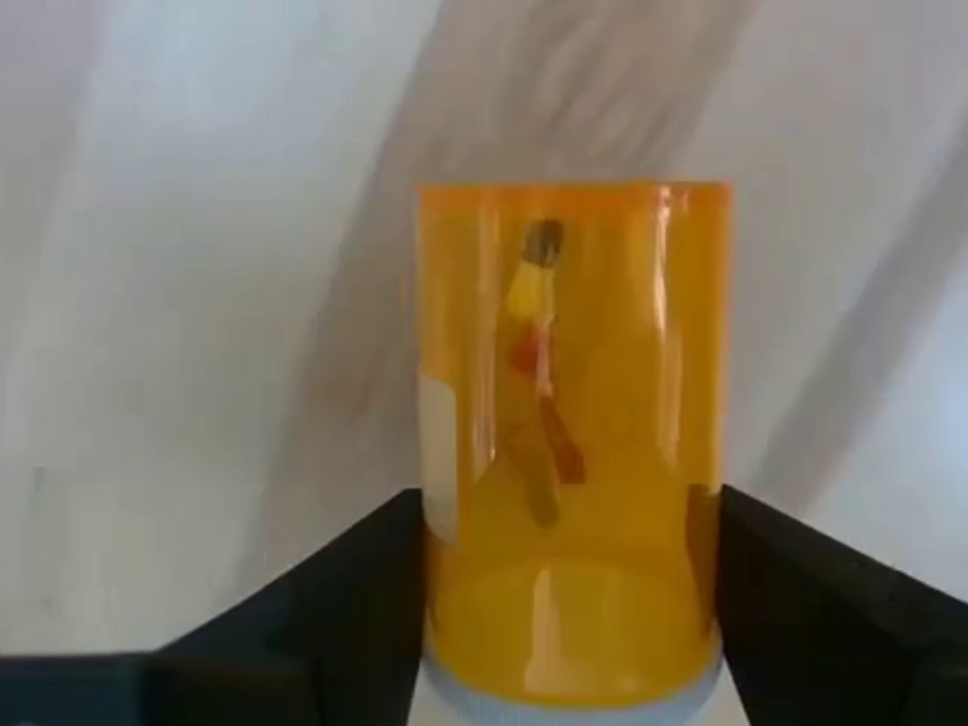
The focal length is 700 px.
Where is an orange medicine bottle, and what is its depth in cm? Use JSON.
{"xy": [573, 273], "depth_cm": 7.8}
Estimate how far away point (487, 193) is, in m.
0.08
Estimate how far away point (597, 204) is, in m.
0.08
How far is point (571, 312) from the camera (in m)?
0.08
